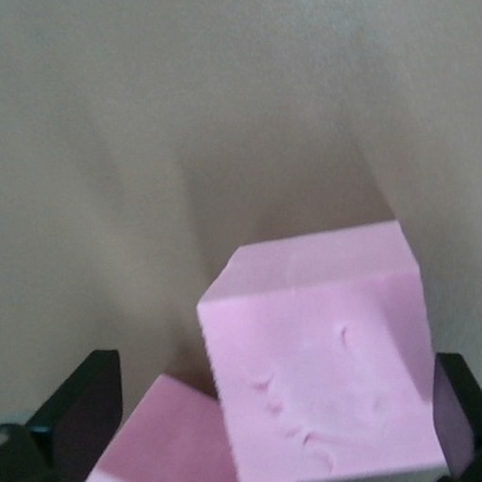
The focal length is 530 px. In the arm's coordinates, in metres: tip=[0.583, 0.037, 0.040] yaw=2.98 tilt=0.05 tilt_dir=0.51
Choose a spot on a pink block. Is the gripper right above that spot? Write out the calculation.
Pink block: at (320, 353)
Going straight down, the gripper lands at: (277, 382)
Gap right in the picture ≈ 0.014 m
Gap up in the picture ≈ 0.014 m
Picture right, in the arm's axes = (cos(yaw), sin(yaw)) = (cos(2.98), sin(2.98)) = (-0.987, 0.161)
Picture up, in the arm's axes = (-sin(yaw), cos(yaw)) = (-0.161, -0.987)
Move = gap right · picture right + gap up · picture up = 0.014 · (-0.987, 0.161) + 0.014 · (-0.161, -0.987) = (-0.016, -0.012) m
New position = tip + move = (0.583, 0.037) + (-0.016, -0.012) = (0.567, 0.025) m
Length of the move = √((-0.016)² + (-0.012)²) = 0.02000 m
Lined up (within 0.02 m)? 0.02000 ≥ 0.02, so no
